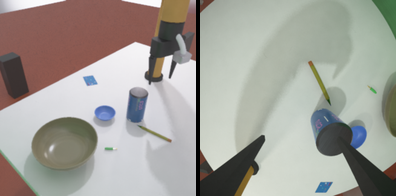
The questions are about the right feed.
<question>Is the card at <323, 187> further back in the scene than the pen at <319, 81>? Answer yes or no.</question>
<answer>Yes</answer>
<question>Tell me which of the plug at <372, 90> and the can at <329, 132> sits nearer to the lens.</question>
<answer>The can</answer>
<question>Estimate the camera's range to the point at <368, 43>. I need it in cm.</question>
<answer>23.9 cm</answer>
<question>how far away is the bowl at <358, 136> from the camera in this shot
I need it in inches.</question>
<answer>10.3 in</answer>
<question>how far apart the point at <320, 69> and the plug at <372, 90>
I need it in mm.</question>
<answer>171 mm</answer>
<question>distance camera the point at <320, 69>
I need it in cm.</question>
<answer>25.5 cm</answer>
